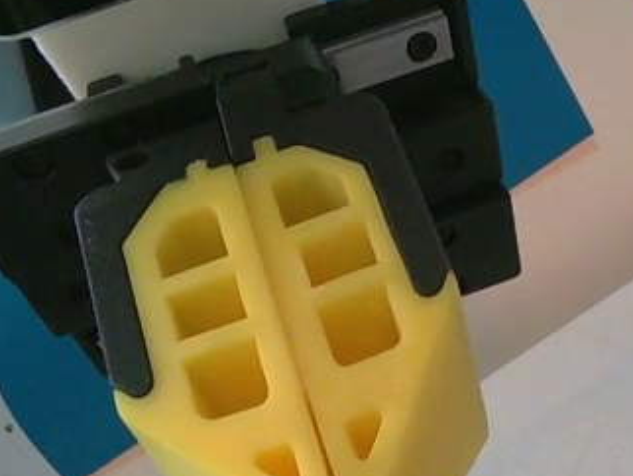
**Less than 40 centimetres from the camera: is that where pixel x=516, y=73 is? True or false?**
false

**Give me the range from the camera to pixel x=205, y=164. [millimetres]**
Looks like 129 millimetres.

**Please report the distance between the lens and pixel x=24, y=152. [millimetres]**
Estimated at 140 millimetres.

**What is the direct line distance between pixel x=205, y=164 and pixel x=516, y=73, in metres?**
The distance is about 0.683 metres.

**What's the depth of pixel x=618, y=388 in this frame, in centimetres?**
61.8 centimetres, roughly.

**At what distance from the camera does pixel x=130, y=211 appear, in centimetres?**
About 12.6 centimetres from the camera.

